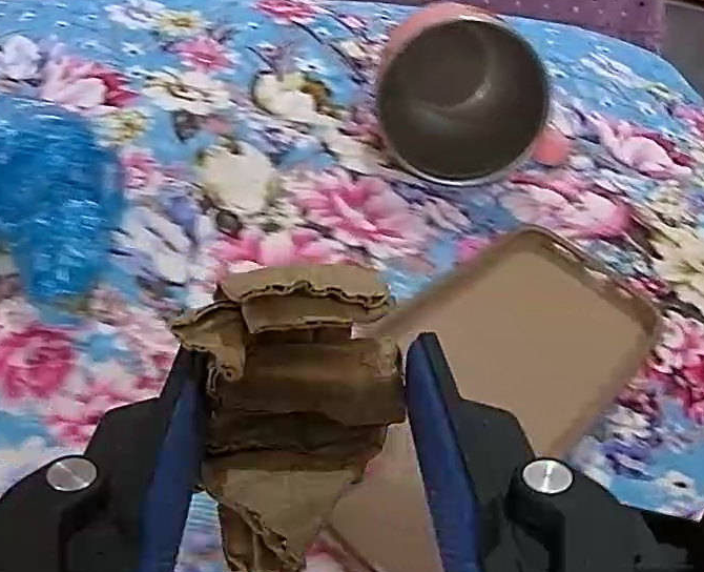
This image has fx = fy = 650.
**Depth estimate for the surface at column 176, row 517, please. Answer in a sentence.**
The surface at column 176, row 517 has a depth from the camera of 84 mm.

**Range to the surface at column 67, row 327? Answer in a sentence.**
The surface at column 67, row 327 lies at roughly 208 mm from the camera.

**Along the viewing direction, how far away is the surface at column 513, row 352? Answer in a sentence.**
The surface at column 513, row 352 sits 221 mm from the camera.

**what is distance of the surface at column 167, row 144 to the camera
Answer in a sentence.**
The depth of the surface at column 167, row 144 is 284 mm.

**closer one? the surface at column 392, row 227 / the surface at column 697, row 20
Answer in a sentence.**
Comparing the surface at column 392, row 227 and the surface at column 697, row 20, the smaller distance from the camera belongs to the surface at column 392, row 227.

